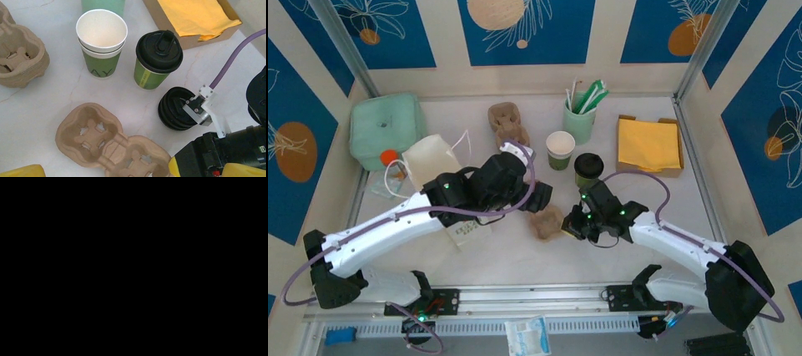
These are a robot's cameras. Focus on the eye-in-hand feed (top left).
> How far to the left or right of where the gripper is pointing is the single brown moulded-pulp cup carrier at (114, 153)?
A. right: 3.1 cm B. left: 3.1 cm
B
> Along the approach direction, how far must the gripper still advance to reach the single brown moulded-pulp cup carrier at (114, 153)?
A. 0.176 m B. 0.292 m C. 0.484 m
A
